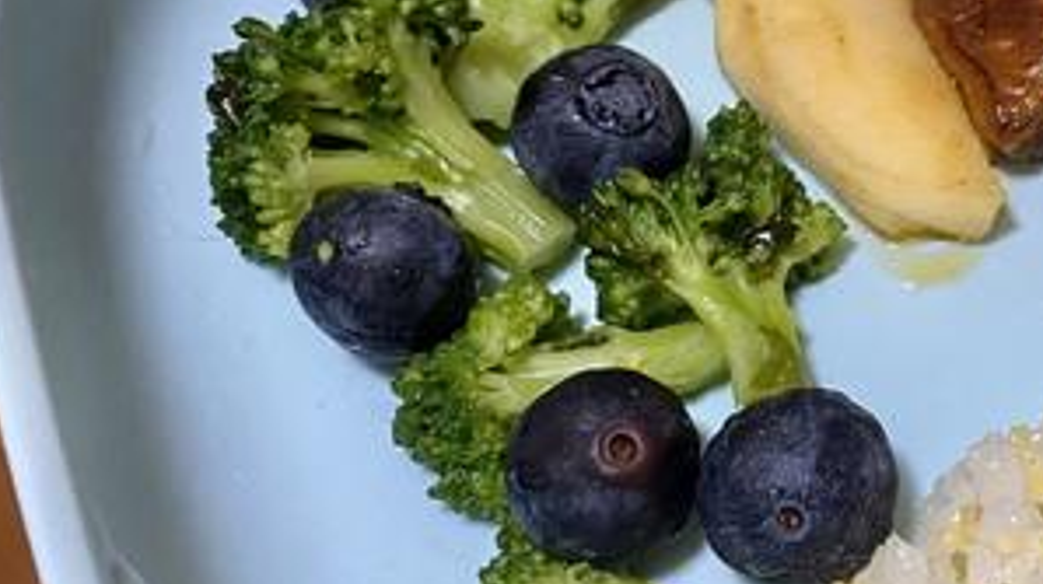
To grasp the blueberry at x=799, y=487, what opening width is needed? I need it in centimeters. Format: JSON
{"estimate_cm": 1.7}

camera to the broccoli stem at x=614, y=351 distance pls
I need it in centimeters. Format: JSON
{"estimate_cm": 28.9}

What depth does the camera see the blueberry at x=799, y=487 at? I need it in centimeters. Format: JSON
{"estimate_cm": 27.6}

I'd like the distance from the camera to the broccoli floret at x=362, y=117. I need it in centimeters. Format: JSON
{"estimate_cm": 29.5}

